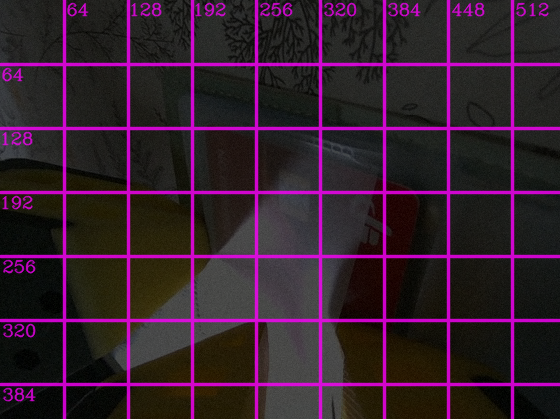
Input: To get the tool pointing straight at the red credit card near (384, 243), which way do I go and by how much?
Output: Right: 0.017 m, then up: 0.031 m.
